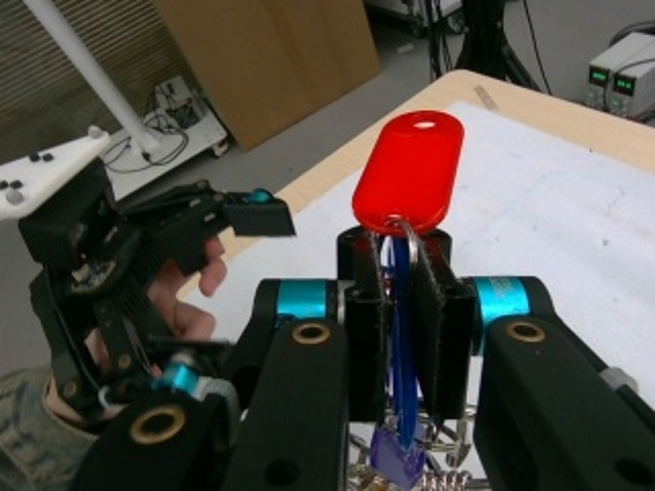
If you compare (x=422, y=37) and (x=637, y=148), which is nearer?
(x=637, y=148)

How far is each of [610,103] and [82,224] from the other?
155.3 centimetres

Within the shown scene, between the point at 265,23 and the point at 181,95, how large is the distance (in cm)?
61.1

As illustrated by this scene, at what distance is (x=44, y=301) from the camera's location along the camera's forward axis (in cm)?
21.8

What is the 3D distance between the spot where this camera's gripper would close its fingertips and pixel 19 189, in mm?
170

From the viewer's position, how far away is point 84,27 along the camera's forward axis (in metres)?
2.018

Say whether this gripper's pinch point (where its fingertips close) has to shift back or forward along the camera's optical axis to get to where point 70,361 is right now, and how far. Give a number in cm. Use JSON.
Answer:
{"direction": "forward", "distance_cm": 8.4}

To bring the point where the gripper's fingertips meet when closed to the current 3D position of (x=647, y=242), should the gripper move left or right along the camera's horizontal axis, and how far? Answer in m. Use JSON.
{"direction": "right", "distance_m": 0.254}

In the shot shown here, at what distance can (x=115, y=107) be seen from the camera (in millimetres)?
1949

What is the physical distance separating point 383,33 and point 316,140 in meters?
0.854

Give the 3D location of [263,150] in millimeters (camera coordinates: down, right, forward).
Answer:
(-410, -275, 1928)

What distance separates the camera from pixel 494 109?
22.50 inches

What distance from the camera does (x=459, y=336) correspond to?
0.248 feet

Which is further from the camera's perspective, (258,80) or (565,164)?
(258,80)

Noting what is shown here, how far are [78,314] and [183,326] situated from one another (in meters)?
0.068

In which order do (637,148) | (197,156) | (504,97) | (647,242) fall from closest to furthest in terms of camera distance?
(647,242) → (637,148) → (504,97) → (197,156)

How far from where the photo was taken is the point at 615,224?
381 millimetres

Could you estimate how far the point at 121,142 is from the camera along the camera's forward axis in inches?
87.96

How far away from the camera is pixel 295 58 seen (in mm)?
1815

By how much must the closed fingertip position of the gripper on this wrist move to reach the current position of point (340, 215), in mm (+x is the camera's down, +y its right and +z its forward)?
(-40, 3, 399)

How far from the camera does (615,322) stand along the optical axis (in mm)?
327

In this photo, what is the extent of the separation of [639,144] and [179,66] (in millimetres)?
2263

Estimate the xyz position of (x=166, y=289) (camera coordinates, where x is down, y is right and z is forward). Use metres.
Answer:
(0.027, -0.098, 0.275)

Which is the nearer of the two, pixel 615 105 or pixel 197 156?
pixel 615 105

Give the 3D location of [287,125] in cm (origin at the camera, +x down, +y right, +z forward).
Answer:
(-52.9, -17.4, 197.5)

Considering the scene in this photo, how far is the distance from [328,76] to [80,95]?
4.004 feet

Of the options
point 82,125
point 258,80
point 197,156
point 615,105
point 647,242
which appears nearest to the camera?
point 647,242
